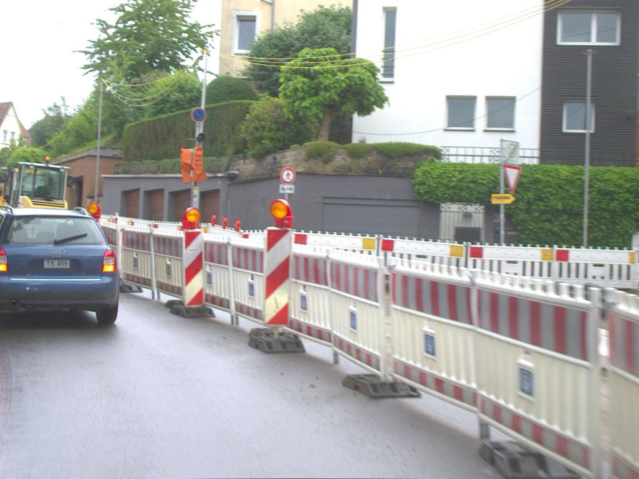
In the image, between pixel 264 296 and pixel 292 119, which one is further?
pixel 292 119

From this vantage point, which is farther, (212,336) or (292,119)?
(292,119)

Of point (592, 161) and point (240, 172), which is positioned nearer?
point (592, 161)

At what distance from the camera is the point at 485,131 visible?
127ft

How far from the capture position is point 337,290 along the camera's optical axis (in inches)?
520

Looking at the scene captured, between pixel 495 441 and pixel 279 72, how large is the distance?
43.9m

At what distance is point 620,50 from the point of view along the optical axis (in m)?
38.1

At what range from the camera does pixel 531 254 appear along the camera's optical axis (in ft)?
110

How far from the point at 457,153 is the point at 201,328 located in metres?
23.0

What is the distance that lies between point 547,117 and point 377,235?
7224 millimetres

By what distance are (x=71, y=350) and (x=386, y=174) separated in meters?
22.7

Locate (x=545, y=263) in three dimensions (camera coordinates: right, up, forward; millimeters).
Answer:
(5804, -618, 35286)

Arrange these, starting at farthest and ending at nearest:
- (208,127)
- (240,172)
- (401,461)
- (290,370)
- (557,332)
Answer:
(208,127) > (240,172) > (290,370) > (401,461) > (557,332)

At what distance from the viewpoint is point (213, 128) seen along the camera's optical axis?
38931mm

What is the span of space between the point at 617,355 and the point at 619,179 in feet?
94.8

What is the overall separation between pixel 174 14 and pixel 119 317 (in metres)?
60.3

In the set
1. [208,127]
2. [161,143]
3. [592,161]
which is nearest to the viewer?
[592,161]

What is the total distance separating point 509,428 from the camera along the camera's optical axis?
8415mm

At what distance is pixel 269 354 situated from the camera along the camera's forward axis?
1404cm

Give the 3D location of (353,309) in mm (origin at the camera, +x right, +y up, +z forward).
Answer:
(308, -632, 12454)

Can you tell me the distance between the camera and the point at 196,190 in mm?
45189

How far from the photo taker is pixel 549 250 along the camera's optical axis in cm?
3352

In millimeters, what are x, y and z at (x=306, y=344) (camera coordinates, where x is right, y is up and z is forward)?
(-129, -1082, 14217)
